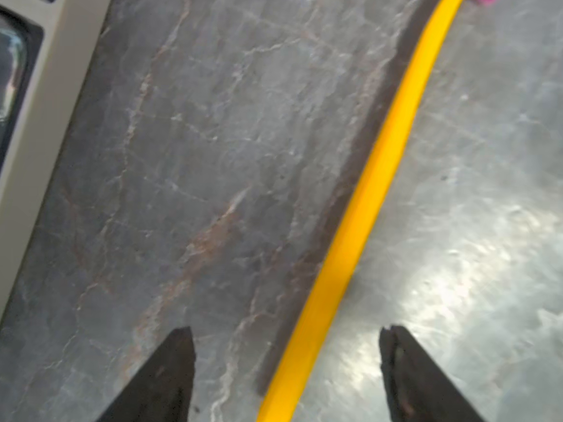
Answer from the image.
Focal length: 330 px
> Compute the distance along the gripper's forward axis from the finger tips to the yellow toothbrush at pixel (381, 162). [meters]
~0.031 m
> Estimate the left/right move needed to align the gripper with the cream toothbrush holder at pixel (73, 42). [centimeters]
7.5 cm left
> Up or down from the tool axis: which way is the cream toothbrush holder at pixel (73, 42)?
up
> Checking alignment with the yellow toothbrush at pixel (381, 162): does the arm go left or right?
right
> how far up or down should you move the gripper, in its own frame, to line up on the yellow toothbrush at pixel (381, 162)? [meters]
0.041 m up
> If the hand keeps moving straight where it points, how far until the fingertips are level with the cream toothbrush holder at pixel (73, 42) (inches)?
~2.4 in
